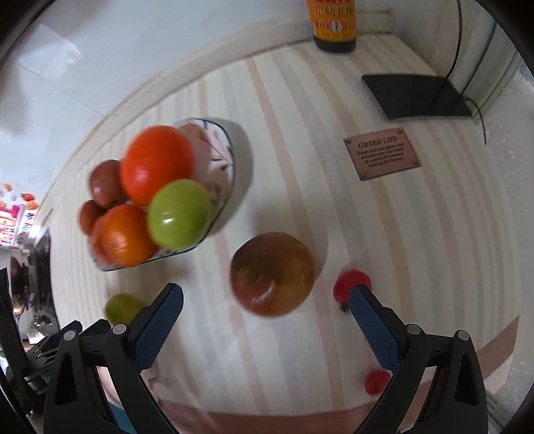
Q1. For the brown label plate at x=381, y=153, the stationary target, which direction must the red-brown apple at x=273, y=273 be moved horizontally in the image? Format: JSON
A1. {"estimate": "right"}

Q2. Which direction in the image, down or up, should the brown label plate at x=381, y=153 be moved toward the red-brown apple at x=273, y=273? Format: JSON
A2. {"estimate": "down"}

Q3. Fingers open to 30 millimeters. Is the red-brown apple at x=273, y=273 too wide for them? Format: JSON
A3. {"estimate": true}

